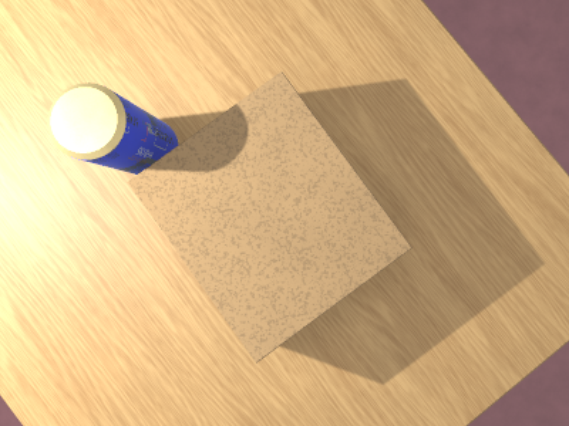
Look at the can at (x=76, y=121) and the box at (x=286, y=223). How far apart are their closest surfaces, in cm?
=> 0.8cm
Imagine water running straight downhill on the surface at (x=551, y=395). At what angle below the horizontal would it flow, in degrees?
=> 0 deg
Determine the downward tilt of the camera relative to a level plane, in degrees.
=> 85 deg
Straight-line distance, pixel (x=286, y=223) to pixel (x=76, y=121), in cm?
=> 16.3cm
